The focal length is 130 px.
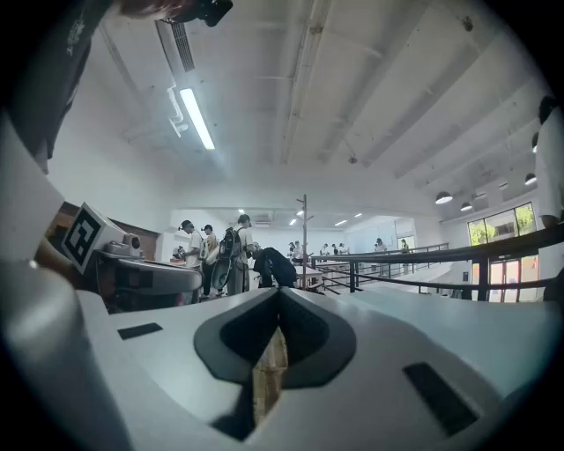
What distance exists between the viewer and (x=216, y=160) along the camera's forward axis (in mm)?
3217

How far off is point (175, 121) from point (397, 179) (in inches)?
247.90

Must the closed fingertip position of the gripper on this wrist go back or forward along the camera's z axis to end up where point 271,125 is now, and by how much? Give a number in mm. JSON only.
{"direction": "forward", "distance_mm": 2249}

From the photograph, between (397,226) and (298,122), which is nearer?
(298,122)

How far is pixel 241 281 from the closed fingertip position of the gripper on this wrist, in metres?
2.094

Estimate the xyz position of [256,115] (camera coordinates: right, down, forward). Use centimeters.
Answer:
(-50.1, -202.9, 210.8)

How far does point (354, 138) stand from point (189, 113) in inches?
137.39

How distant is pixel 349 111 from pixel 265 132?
181.1 centimetres

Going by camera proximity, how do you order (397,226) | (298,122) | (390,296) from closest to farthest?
(390,296) → (298,122) → (397,226)

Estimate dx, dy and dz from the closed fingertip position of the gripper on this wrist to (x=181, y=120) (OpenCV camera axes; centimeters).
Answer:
(-145.3, -153.8, 125.6)

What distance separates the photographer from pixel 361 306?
65.5 cm

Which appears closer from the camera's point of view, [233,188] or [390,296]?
[390,296]

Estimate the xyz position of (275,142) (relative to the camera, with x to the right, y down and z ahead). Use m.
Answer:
(-0.160, -1.849, 2.796)

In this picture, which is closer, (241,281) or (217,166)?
(241,281)

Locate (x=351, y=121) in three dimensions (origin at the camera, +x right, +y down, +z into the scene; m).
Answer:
(1.454, -2.118, 2.222)

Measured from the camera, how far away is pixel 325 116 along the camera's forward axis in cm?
225.3

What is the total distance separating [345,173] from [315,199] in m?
1.354

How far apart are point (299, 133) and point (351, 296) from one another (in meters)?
3.153

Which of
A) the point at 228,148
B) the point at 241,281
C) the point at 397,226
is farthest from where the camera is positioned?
the point at 397,226

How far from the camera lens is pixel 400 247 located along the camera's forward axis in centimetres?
410.2

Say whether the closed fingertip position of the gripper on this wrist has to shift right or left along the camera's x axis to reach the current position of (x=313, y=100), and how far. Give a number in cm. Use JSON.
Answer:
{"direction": "right", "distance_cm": 57.6}

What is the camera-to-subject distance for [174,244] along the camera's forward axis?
2.979 metres

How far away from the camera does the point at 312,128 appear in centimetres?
254.7

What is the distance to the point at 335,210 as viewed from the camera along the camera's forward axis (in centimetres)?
393.8

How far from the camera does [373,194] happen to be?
3.834m

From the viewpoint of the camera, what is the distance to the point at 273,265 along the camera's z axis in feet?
5.752

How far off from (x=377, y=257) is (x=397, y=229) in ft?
15.338
